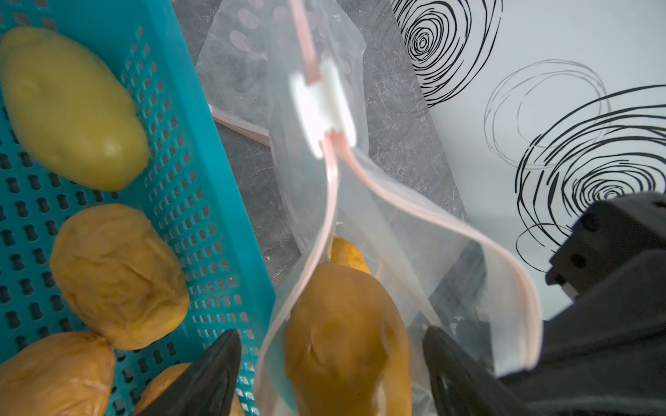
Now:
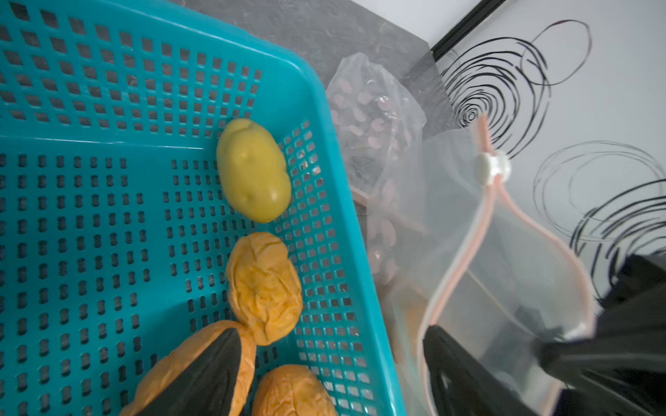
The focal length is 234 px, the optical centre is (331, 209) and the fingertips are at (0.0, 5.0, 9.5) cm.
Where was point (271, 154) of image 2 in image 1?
[92, 84]
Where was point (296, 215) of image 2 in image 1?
[162, 174]
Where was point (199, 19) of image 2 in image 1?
out of view
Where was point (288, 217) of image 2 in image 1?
[156, 178]
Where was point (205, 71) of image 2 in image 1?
out of view
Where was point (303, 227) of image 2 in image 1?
[172, 191]
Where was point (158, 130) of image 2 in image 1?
out of view
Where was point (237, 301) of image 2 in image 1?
[74, 304]
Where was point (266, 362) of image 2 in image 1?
[159, 363]
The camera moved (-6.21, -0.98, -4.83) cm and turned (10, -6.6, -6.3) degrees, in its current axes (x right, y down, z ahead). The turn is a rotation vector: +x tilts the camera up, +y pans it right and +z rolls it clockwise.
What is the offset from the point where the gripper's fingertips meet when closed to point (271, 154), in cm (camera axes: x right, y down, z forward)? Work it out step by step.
Match in image 1: (92, 84)
Lens distortion: small
Without the rotation = (92, 84) rotated by (-10, 6.6, 6.3) degrees = (166, 122)
Parallax in x = 166 − 271 = -105 px
Pixels from centre = 166 − 331 = -165 px
Depth = (focal length × move right − pixels from centre × move ahead) ÷ parallax = (234 × (-6.21) − (-165) × (-4.83)) ÷ (-105) = (-1453.14 − 796.95) ÷ (-105) = -2250.09 ÷ (-105) = 21.4 cm
Right of the camera ≈ -5.4 cm
Down from the camera ≈ -4.7 cm
From the fingertips = (right, down, depth) − fingertips = (-5.4, -4.7, 21.4) − (0.0, 5.0, 9.5) = (-5.4, -9.7, 11.9) cm
Between the fingers? no
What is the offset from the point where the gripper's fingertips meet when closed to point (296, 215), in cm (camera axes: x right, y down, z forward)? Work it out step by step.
Match in image 1: (162, 174)
Lens distortion: small
Without the rotation = (162, 174) rotated by (-10, 6.6, 6.3) degrees = (204, 201)
Parallax in x = 204 − 296 = -92 px
Pixels from centre = 204 − 331 = -127 px
Depth = (focal length × move right − pixels from centre × move ahead) ÷ parallax = (234 × (-6.21) − (-127) × (-4.83)) ÷ (-92) = (-1453.14 − 613.41) ÷ (-92) = -2066.55 ÷ (-92) = 22.5 cm
Right of the camera = (x − centre x) × depth ÷ focal length = (296 − 331) × 22.5 ÷ 234 = -3.4 cm
Down from the camera = (y − centre y) × depth ÷ focal length = (215 − 209) × 22.5 ÷ 234 = 0.6 cm
From the fingertips = (right, down, depth) − fingertips = (-3.4, 0.6, 22.5) − (0.0, 5.0, 9.5) = (-3.4, -4.4, 13.0) cm
Between the fingers? no
